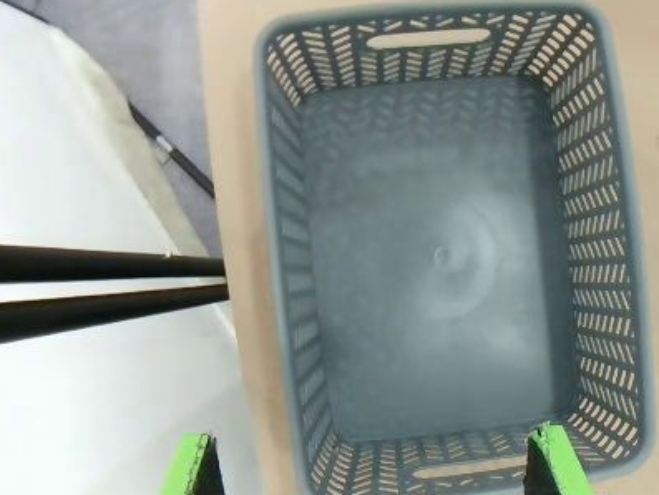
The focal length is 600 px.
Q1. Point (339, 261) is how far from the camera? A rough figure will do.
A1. 47 centimetres

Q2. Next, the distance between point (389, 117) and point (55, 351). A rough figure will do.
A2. 50 centimetres

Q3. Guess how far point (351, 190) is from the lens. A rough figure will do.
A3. 47 centimetres

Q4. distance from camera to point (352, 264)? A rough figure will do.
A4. 47 centimetres

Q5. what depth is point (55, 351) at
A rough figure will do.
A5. 69 centimetres

